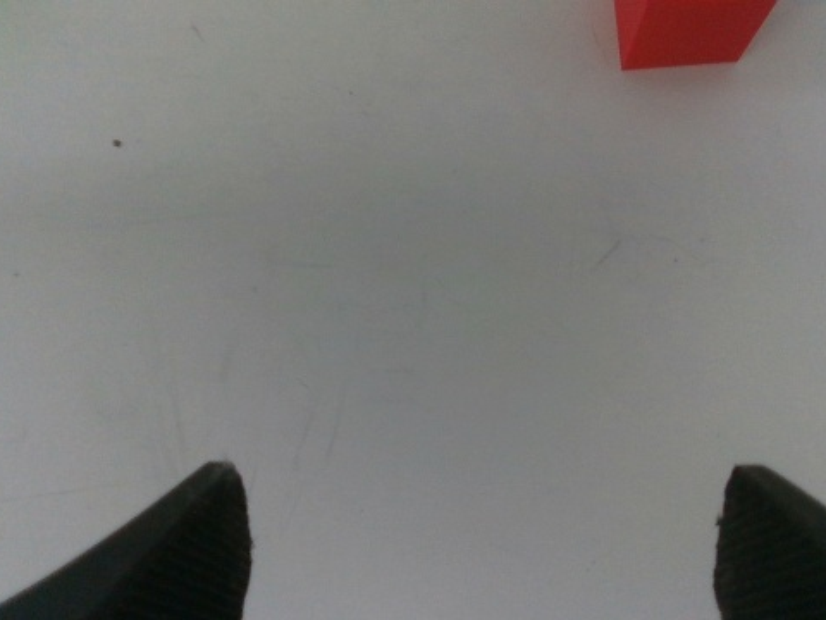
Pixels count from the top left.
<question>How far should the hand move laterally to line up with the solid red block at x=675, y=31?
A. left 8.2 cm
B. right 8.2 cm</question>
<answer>B.</answer>
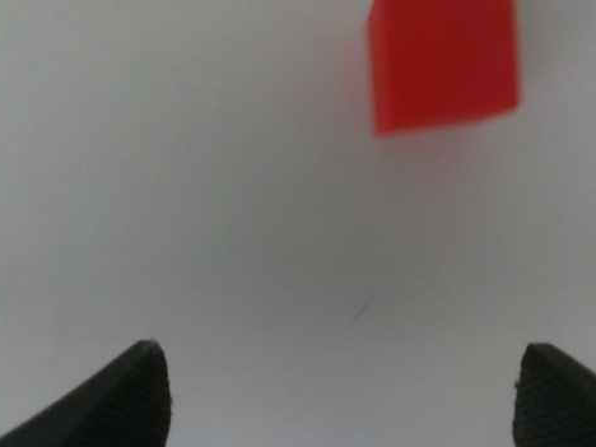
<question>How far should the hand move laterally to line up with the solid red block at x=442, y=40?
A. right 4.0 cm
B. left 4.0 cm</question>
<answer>A.</answer>
